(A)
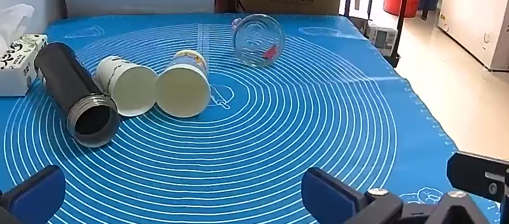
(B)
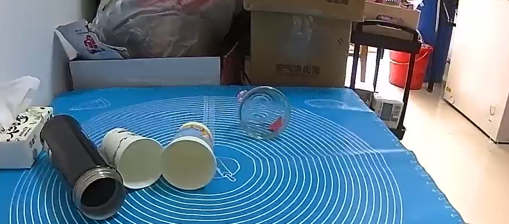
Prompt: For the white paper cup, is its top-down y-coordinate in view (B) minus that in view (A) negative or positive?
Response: Positive

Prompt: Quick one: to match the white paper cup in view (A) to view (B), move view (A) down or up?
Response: Down

